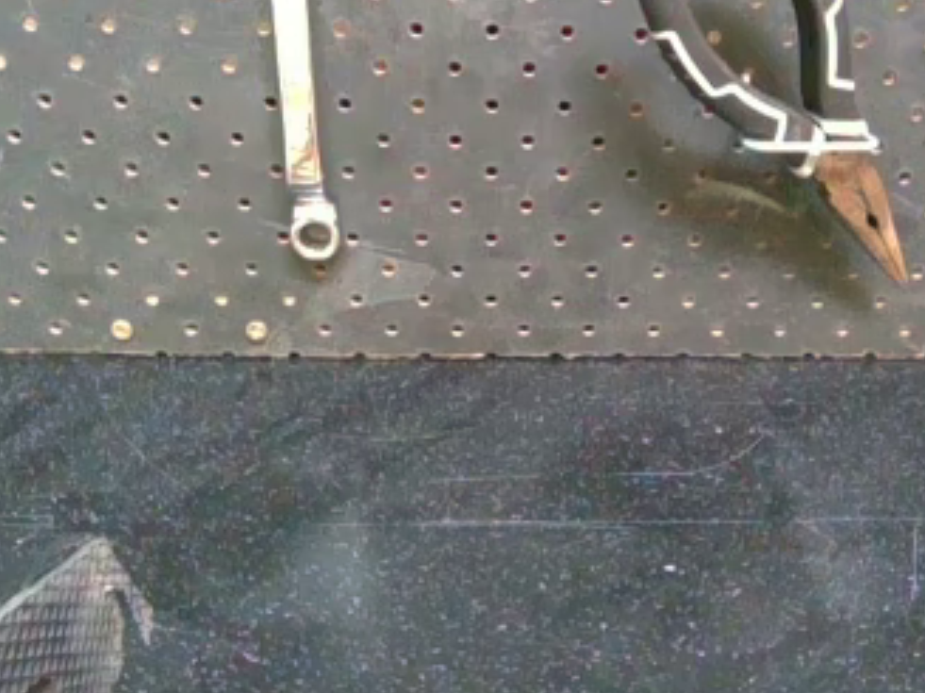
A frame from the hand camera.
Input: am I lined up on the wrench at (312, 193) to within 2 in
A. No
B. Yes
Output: A
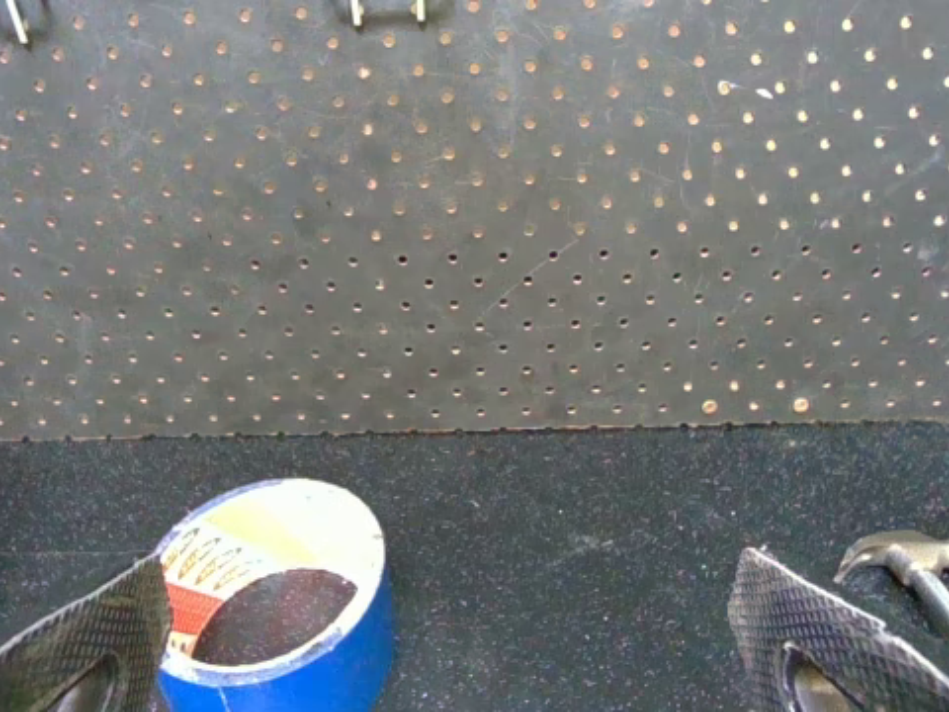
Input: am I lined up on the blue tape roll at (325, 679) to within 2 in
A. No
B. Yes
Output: A
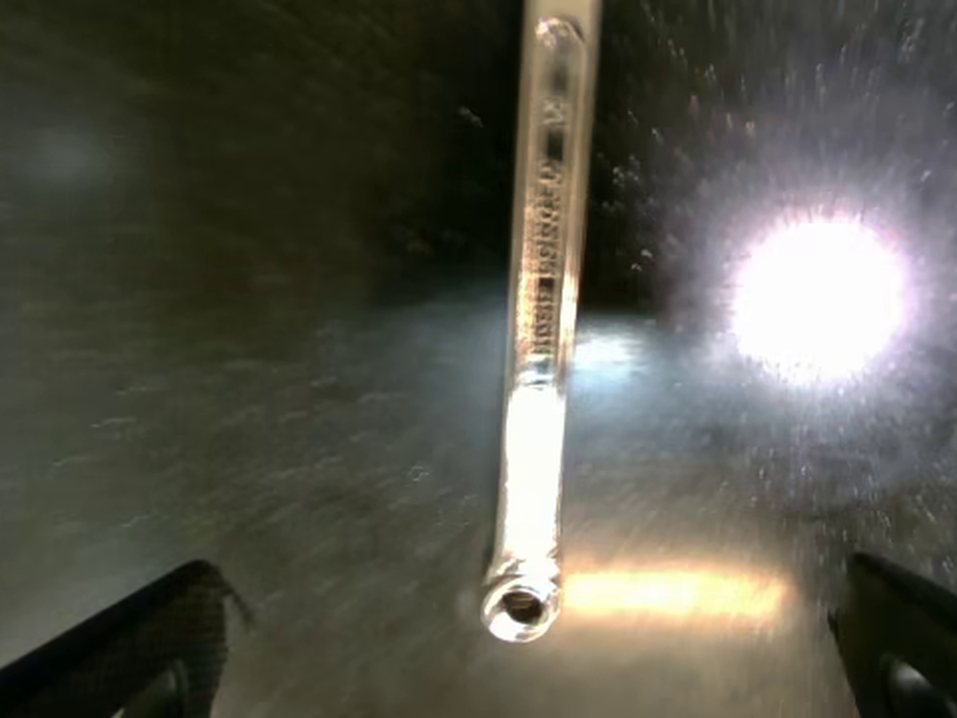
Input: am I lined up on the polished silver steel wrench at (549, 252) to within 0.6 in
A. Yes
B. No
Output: B
